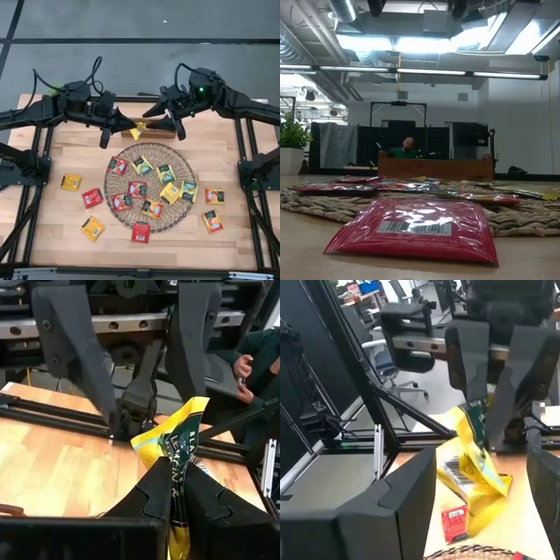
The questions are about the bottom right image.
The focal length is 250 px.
Prompt: In a straight line, how far is the sachet seen at (474, 463) from the fingertips?
Response: 7 mm

